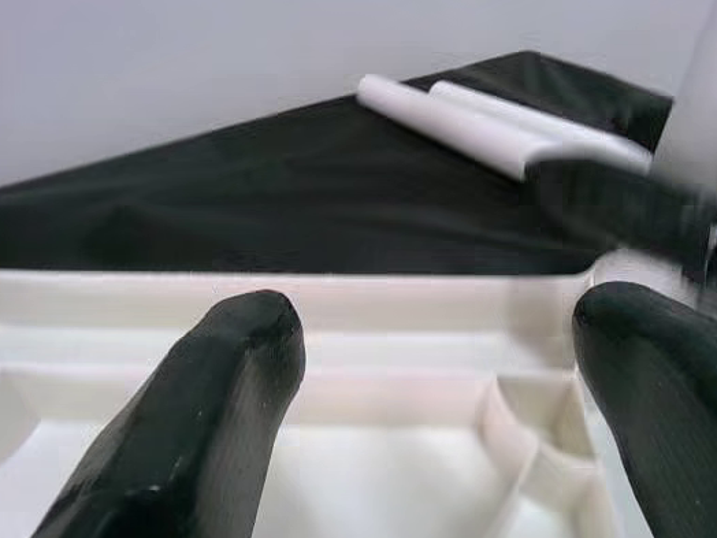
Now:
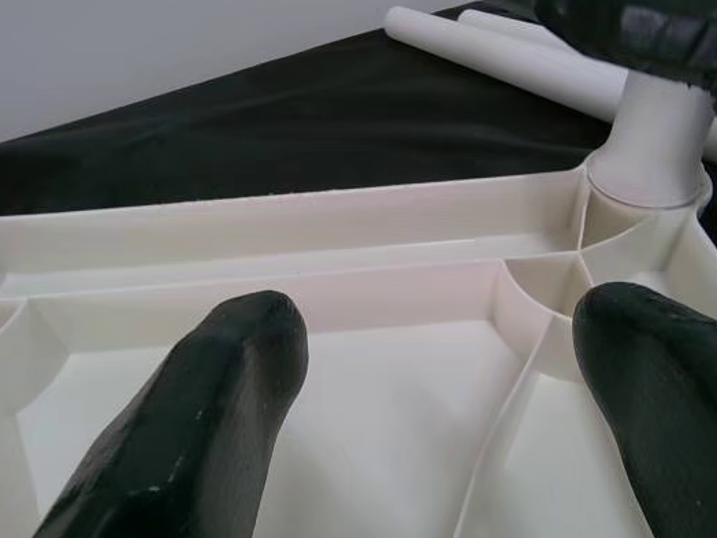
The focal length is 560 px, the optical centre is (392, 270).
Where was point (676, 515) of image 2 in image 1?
on the gripper
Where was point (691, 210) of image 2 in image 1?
hidden
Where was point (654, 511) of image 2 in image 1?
on the gripper
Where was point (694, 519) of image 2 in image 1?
on the gripper
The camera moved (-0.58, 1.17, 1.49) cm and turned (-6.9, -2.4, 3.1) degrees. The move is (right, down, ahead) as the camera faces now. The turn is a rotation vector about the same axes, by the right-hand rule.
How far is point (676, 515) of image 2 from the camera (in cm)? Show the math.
In image 1: it moves with the camera, so can't triangulate
Estimated depth ≈ 7.0 cm
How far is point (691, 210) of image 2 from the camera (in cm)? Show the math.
In image 1: hidden, so can't triangulate
Estimated depth ≈ 21.5 cm
